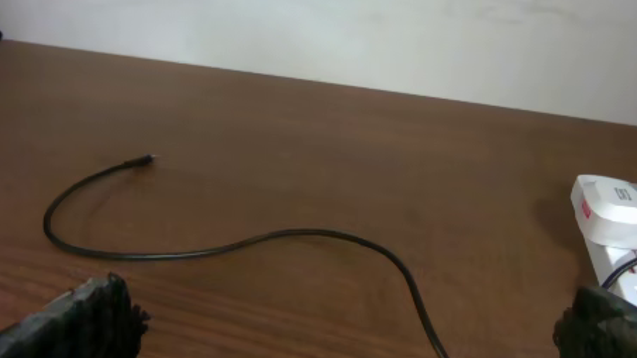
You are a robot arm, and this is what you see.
For the fingers to line up with the white adapter seen at 632,223, the hand should shift 0.198 meters to the right.
The white adapter seen at 632,223 lies ahead of the gripper tips, along the gripper axis, by 0.200 meters.
